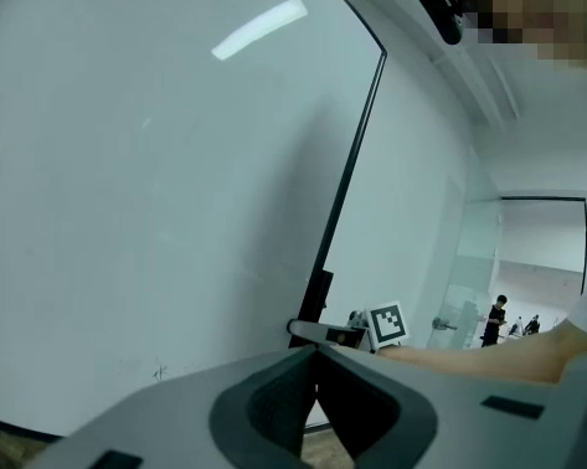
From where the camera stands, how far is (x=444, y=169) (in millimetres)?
1180

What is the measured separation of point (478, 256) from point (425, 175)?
0.708 meters

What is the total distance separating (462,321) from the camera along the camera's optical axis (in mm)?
923

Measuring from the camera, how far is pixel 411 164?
3.370 ft

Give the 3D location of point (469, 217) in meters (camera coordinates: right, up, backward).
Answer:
(1.122, 0.134, -0.909)

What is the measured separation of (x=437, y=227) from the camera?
114.2 cm

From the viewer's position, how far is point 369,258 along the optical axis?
91.9cm

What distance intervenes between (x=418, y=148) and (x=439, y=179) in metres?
0.316

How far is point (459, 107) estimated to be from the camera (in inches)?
53.16

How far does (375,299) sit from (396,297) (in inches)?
7.34

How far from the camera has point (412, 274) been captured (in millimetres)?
1053

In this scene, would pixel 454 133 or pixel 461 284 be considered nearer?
pixel 461 284

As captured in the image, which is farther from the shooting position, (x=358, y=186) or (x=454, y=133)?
(x=454, y=133)

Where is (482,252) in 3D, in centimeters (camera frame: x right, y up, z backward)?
(138.9, -10.4, -99.0)

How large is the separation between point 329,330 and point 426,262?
3.919 feet

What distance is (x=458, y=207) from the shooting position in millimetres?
1258
